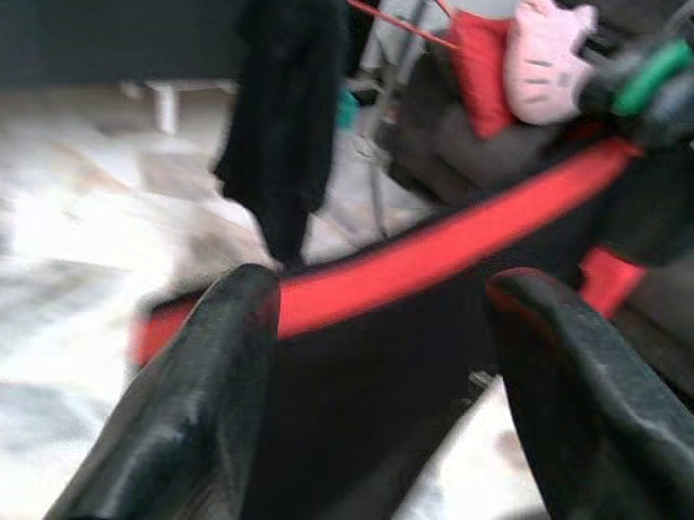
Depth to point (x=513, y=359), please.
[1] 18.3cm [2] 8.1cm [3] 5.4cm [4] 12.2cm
2
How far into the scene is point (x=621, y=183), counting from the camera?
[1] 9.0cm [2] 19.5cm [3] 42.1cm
2
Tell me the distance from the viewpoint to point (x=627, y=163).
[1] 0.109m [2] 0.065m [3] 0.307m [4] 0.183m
4
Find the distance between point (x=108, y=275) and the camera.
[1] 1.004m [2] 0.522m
1
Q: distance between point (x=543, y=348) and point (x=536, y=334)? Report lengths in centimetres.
0.3cm
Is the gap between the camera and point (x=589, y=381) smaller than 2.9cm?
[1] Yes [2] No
2
